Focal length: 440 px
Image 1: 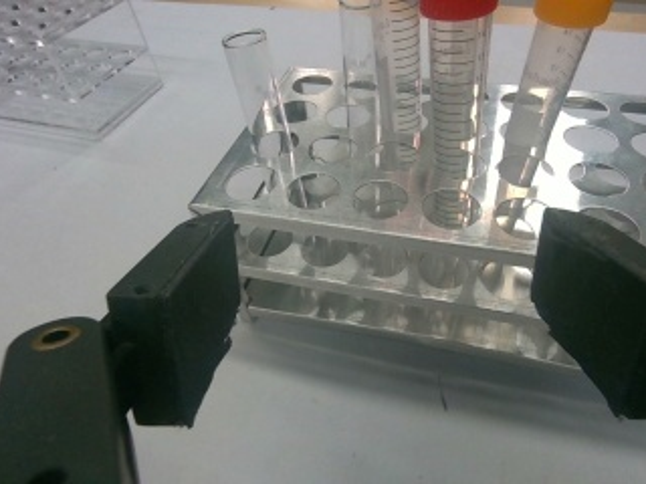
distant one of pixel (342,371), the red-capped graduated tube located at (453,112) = Pixel (342,371).
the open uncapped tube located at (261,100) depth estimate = 161 millimetres.
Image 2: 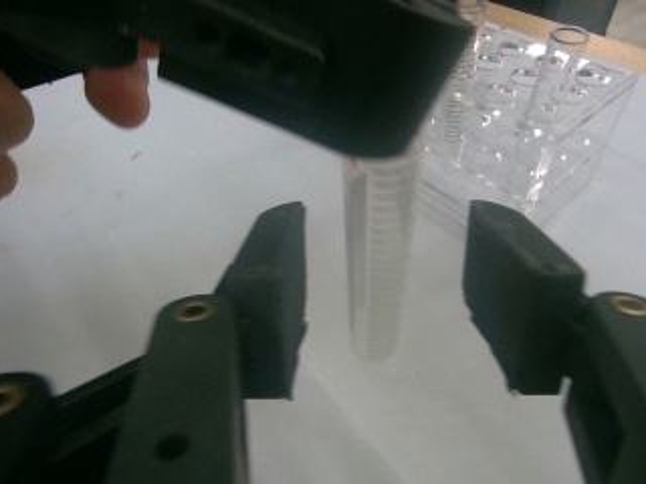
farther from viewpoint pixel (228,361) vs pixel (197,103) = Pixel (197,103).
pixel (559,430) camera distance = 168 millimetres.
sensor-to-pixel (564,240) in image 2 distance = 233 millimetres.
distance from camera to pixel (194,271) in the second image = 238 millimetres.
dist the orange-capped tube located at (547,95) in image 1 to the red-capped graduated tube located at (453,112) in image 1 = 35 millimetres.
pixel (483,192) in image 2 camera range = 240 millimetres.
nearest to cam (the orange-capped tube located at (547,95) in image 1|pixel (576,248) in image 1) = Pixel (576,248) in image 1.
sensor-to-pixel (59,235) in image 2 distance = 264 millimetres.
